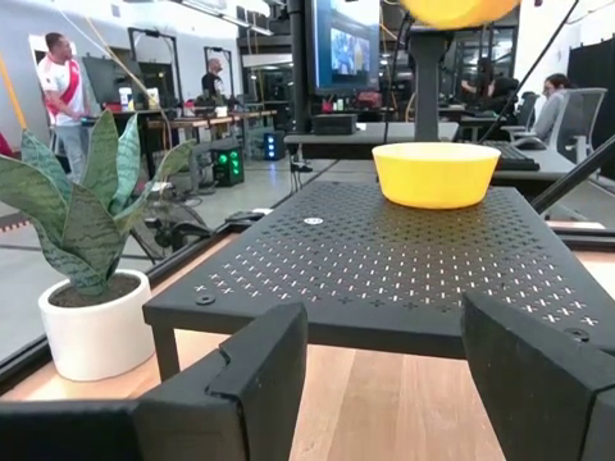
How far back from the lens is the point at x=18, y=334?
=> Its depth is about 189.4 cm.
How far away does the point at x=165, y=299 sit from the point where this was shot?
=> 21.9 cm from the camera.
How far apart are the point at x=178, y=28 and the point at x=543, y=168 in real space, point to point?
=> Straight line: 447.1 cm.
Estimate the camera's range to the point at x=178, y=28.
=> 446.4 cm or so.
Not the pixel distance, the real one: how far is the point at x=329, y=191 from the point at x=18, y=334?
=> Straight line: 199.1 cm.
